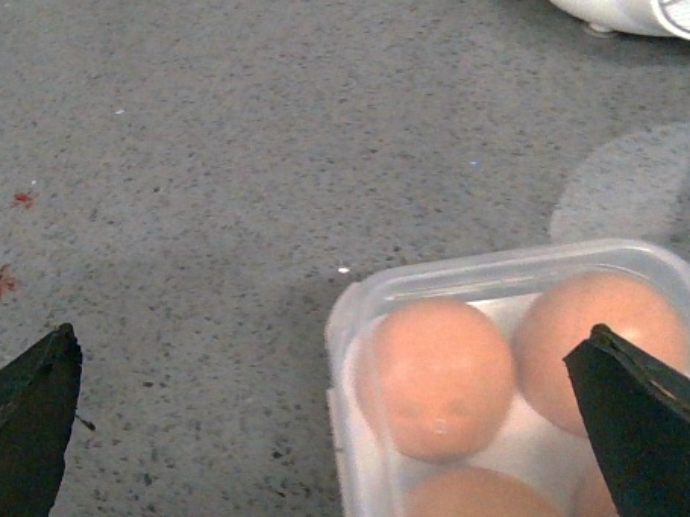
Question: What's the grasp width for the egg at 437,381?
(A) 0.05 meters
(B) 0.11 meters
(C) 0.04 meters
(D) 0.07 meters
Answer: (C)

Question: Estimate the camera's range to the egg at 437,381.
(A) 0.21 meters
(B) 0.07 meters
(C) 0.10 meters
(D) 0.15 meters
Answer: (D)

